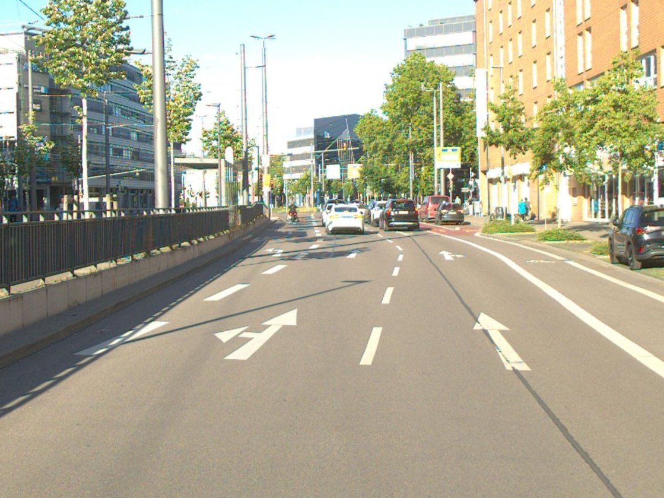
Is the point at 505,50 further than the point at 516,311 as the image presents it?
Yes

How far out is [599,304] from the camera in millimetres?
16828

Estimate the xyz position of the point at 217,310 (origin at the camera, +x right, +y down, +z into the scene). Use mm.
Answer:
(-1811, 921, 15100)

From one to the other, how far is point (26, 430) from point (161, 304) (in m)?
9.02

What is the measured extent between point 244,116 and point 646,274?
3230 centimetres

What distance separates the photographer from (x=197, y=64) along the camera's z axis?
30271 millimetres

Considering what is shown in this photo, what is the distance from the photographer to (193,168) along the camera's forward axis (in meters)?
41.0

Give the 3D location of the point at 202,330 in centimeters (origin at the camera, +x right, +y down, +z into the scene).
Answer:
(-173, 104, 1275)

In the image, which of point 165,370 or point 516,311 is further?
point 516,311

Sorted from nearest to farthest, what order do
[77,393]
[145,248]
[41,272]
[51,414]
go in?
[51,414], [77,393], [41,272], [145,248]

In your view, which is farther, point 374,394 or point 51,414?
point 374,394

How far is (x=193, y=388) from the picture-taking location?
28.5 ft

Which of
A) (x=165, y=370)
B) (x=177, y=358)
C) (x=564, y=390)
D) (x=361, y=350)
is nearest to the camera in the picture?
(x=564, y=390)

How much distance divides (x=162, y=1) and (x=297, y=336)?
1344cm

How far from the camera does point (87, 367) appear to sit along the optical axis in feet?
32.0

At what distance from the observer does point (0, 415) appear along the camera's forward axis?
290 inches

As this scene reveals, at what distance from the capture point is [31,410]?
7.62 meters

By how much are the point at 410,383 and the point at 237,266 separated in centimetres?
1627

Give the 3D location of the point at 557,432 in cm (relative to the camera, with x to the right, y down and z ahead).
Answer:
(167, 130, 729)

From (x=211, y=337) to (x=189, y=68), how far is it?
18.3m

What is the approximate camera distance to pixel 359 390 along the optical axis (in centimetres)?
874

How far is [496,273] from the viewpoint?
23.8 m

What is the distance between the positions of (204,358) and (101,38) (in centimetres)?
898
